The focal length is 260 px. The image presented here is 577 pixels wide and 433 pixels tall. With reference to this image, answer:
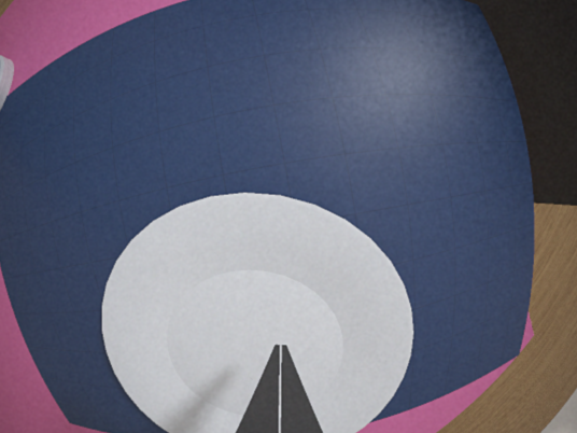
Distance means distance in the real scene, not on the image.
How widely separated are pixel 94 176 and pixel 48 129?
0.272ft

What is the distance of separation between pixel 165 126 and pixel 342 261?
15.8 cm

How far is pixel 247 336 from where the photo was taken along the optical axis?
179 mm

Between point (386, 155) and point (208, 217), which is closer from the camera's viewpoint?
point (208, 217)

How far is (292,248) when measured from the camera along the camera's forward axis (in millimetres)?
170

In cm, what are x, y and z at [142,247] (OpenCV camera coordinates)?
(-9.7, 2.0, 15.6)

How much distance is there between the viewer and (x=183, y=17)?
16.4cm

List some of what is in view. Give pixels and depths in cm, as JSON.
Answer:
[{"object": "plate", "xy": [247, 299], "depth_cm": 17.7}]

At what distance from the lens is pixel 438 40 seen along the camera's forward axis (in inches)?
6.94

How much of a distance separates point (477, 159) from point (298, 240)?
0.564ft

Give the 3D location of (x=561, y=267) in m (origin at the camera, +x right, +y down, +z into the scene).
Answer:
(2.126, 0.354, 1.221)

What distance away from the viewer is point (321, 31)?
0.17m

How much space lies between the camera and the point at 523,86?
0.860 ft

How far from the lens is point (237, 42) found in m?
0.17

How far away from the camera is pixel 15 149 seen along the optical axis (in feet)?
0.53

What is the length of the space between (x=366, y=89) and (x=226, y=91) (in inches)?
4.05

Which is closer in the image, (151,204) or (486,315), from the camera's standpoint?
(151,204)
